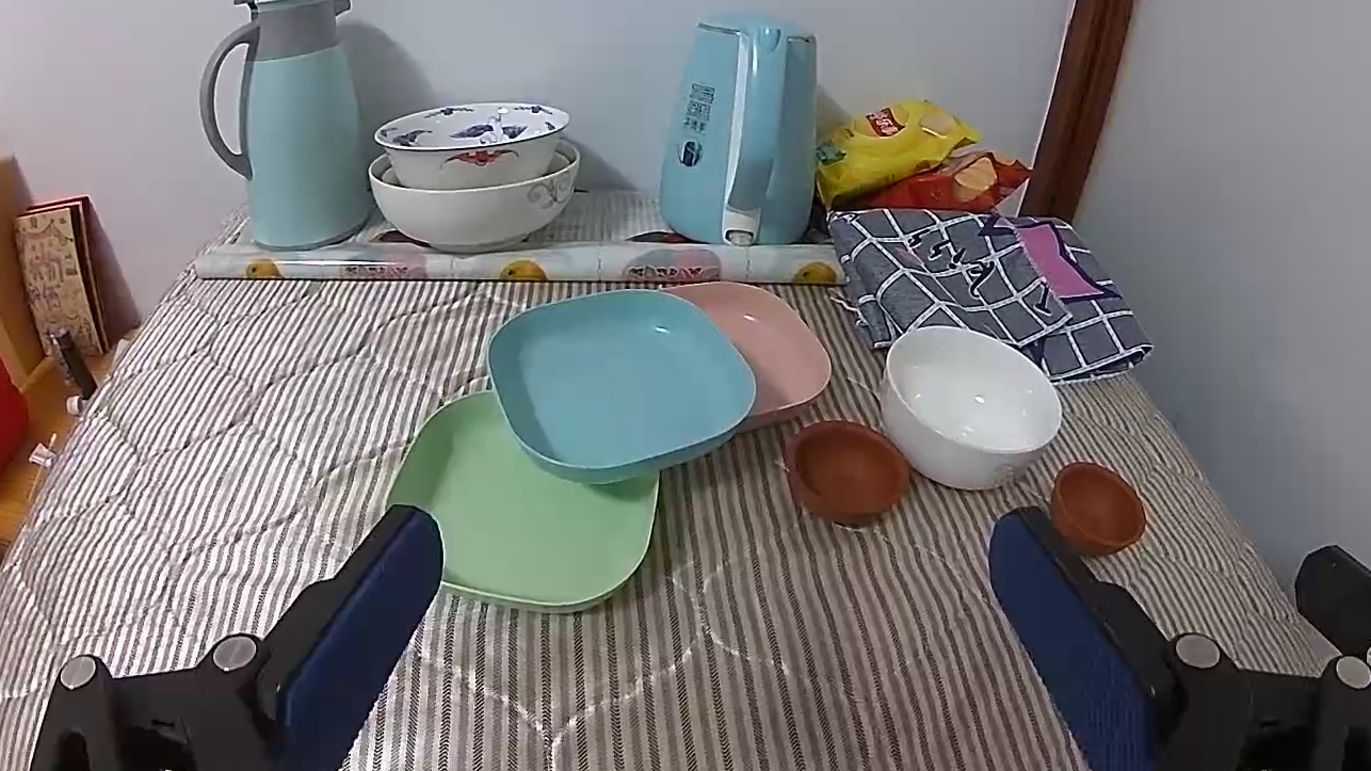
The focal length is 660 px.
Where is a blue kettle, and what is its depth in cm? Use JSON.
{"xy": [742, 133], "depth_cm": 48.5}
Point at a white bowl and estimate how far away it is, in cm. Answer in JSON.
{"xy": [968, 408], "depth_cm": 42.8}
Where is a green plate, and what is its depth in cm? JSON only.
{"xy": [529, 539], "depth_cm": 33.0}
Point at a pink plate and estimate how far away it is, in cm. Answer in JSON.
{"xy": [790, 365], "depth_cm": 46.4}
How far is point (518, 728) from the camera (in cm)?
24.4
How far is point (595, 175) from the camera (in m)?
0.70
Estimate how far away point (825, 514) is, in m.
0.35
